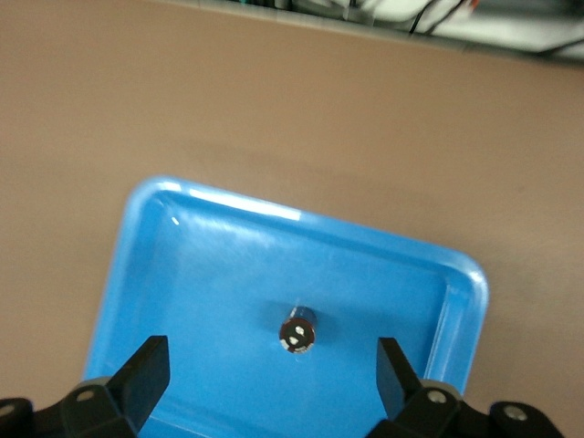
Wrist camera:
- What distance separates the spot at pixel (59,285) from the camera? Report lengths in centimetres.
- Around 36 cm.
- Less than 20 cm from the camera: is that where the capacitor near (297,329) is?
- No.
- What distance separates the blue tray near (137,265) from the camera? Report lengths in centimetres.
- Around 34 cm.
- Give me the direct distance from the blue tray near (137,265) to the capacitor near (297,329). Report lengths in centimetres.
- Around 17 cm.
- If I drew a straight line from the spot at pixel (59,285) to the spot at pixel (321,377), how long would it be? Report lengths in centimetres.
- Around 28 cm.
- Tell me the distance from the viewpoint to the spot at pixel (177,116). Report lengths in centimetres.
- Around 35 cm.
